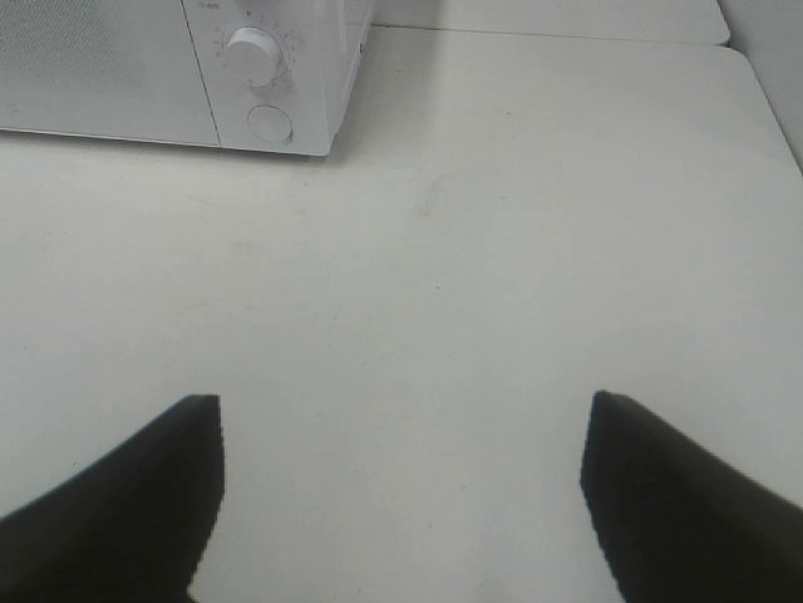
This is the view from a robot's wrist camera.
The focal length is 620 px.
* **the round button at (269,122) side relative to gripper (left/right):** left
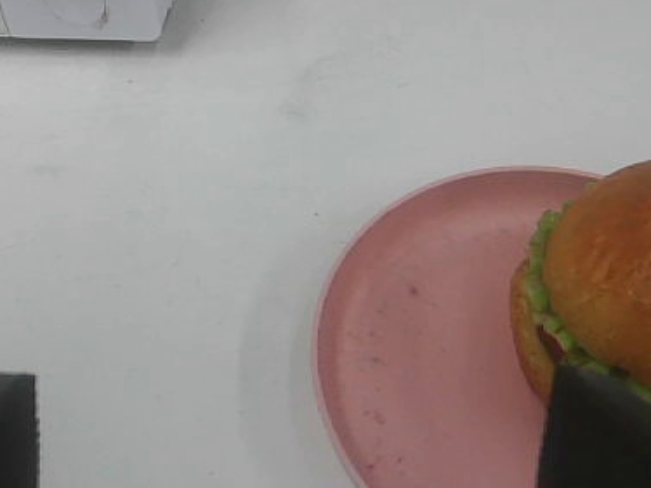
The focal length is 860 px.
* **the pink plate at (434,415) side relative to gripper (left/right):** right
